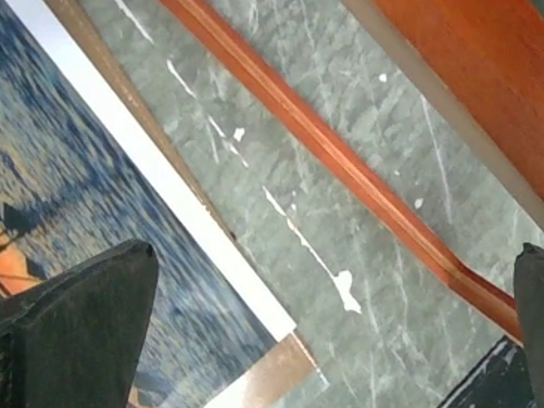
How far does the camera sit from the surface at (190, 72), in centimetres? Maybe 40.9 centimetres.
Verify: the surface at (224, 386) has smaller depth from the camera than the surface at (510, 340). Reply YES or NO. YES
Identify whichever of the surface at (503, 228) and the surface at (228, 145) lies farther from the camera. the surface at (503, 228)
How far apart, point to point, are the surface at (228, 145) and the surface at (497, 373), in centimetres? Roughly 27.8 centimetres.
What's the distance to the surface at (497, 373) from the camera position, in centimetres? The surface at (497, 373) sits about 49.6 centimetres away.
